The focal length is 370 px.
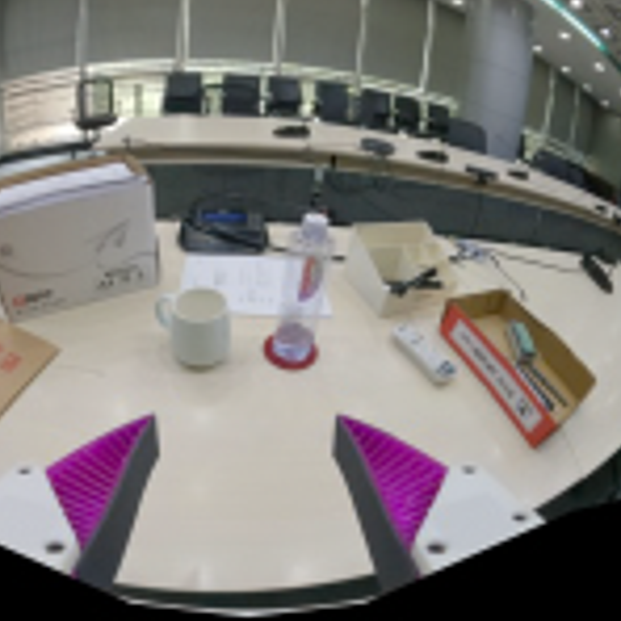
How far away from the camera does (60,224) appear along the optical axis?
18.83 inches

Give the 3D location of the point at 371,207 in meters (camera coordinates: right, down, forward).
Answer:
(0.399, -0.640, 2.244)

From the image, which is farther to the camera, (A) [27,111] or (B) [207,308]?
(A) [27,111]

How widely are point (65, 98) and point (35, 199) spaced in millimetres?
4914

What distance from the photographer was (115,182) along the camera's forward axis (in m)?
0.513

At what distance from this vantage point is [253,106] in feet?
14.021

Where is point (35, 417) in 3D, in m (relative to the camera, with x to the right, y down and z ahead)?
(-0.375, 0.162, 0.391)

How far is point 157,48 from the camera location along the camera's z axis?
3633mm

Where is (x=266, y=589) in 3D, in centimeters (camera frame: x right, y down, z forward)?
(-3.1, 30.5, 30.8)

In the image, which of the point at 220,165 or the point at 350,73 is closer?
the point at 220,165

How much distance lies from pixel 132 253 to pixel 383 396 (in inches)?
19.57

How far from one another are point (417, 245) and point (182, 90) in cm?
432.9

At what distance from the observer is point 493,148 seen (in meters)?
3.936

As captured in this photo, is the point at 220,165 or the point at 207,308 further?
the point at 220,165

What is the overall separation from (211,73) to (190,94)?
0.679 meters

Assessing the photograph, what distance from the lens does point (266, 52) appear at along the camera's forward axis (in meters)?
4.240

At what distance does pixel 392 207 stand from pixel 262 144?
94.0 centimetres

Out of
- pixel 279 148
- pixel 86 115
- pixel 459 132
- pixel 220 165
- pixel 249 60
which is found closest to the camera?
pixel 279 148

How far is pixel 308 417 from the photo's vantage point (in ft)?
1.669

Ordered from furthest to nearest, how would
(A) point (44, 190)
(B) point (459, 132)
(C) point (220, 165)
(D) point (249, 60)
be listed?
(D) point (249, 60) → (B) point (459, 132) → (C) point (220, 165) → (A) point (44, 190)

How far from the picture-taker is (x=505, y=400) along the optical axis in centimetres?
56.8

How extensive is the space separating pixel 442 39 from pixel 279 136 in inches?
212.55

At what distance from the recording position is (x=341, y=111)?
184.11 inches
